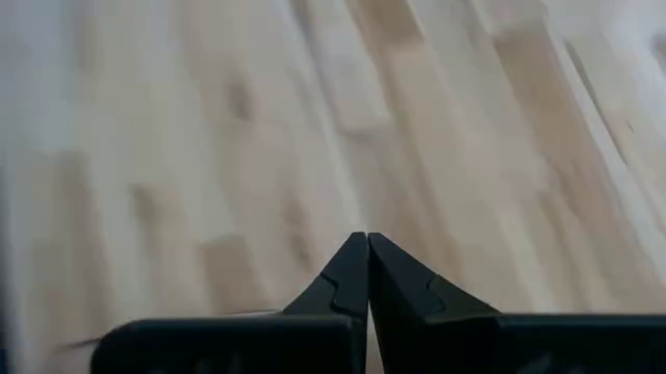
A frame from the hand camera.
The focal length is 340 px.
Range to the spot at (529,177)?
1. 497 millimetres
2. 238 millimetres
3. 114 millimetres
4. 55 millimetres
2.
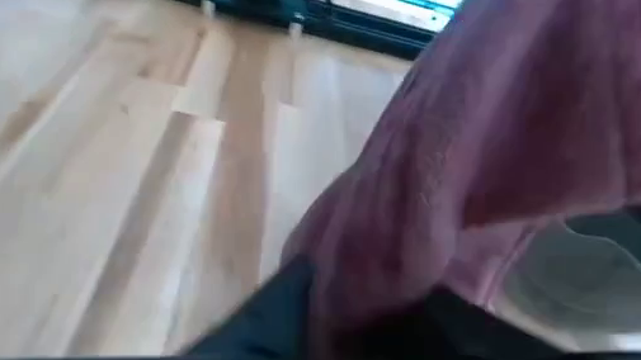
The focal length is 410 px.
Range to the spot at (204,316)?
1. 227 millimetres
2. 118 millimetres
1.
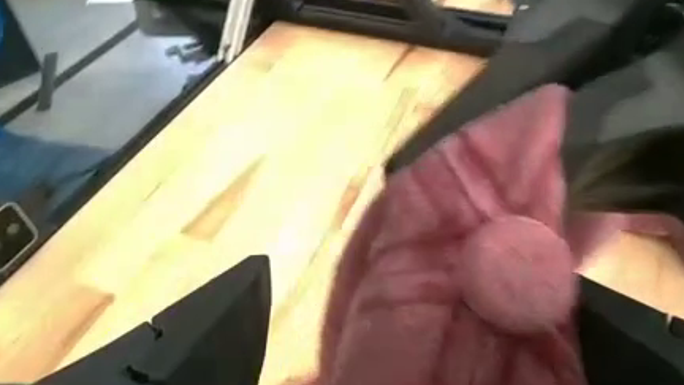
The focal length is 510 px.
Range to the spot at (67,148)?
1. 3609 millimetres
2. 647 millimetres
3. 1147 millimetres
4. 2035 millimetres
2.
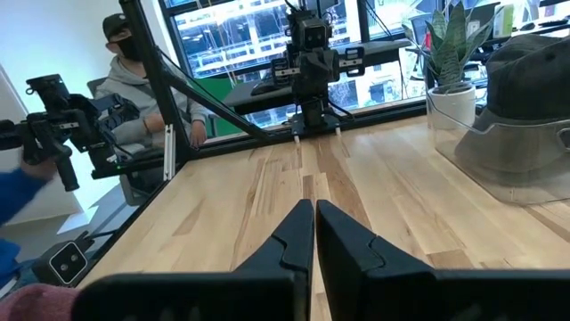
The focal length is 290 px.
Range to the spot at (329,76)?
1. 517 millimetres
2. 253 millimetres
1.
